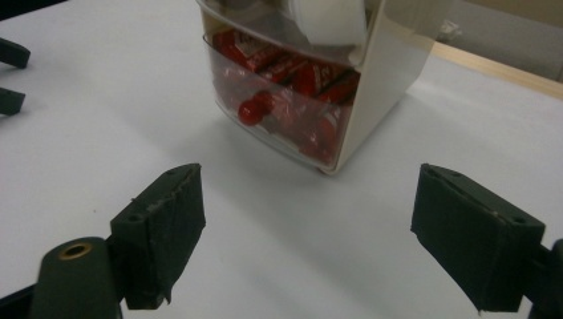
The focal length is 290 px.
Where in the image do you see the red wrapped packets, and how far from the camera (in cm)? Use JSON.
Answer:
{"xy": [292, 68], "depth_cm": 18.0}

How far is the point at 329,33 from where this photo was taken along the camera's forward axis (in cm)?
13.2

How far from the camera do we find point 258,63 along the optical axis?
0.605 ft

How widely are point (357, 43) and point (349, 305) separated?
0.475 ft

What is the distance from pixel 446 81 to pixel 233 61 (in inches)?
9.68

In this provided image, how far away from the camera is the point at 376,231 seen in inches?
7.86

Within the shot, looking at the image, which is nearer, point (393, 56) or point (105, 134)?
point (393, 56)

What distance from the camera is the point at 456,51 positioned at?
1.248 ft

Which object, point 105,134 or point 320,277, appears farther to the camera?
point 105,134

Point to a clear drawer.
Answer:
[279, 116]

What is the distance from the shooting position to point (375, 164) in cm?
23.8

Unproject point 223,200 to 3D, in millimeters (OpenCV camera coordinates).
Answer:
(-42, 30, 212)

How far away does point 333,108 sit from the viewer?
167mm

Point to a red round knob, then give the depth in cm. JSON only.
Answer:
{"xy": [256, 108], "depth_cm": 18.9}

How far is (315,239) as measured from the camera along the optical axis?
19.5cm

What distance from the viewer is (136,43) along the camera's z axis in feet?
1.143

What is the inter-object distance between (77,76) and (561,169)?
0.464m

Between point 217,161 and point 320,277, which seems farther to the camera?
point 217,161

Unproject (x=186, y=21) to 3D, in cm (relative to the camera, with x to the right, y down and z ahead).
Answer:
(-12.6, -18.4, 38.4)

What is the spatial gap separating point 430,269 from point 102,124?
0.287 meters
